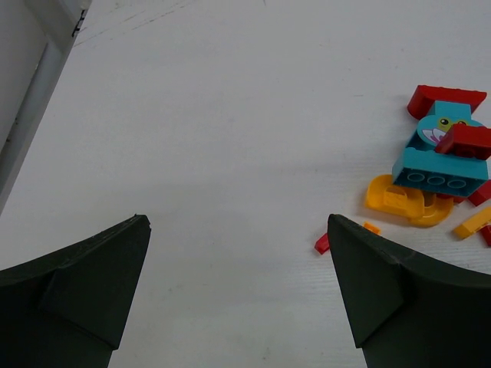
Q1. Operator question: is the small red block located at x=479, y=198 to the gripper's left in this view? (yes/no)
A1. no

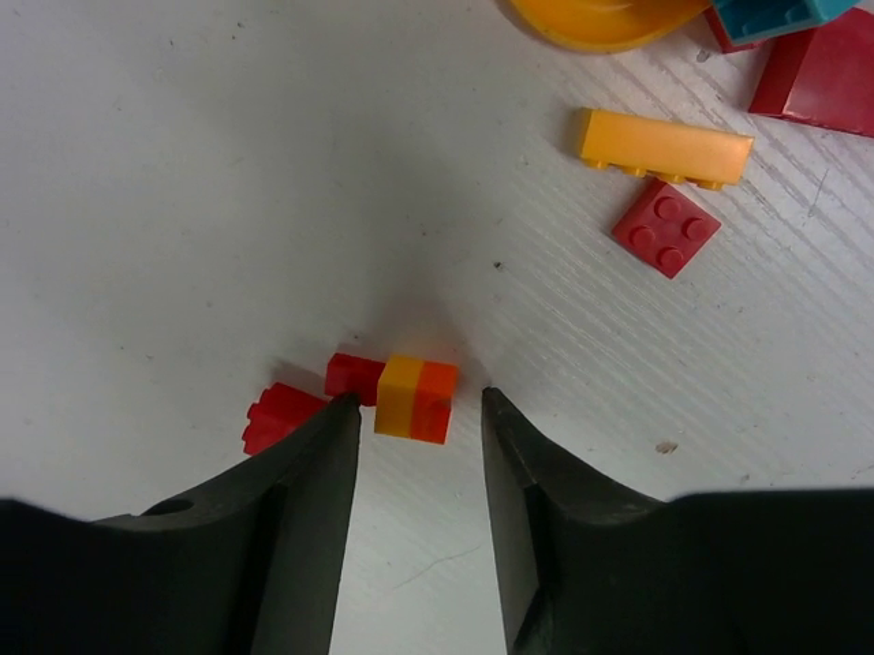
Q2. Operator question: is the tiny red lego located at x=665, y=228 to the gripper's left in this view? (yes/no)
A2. no

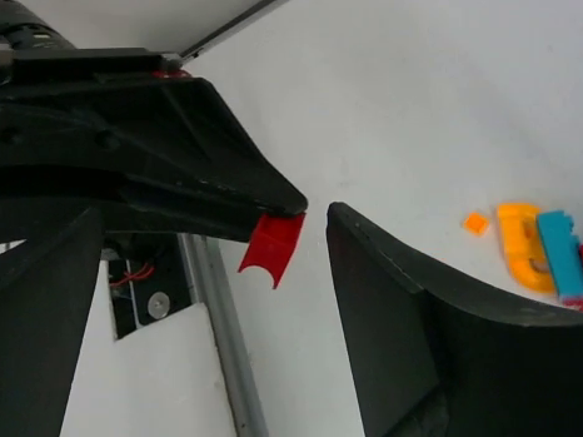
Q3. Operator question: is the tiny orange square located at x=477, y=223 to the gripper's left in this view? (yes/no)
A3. no

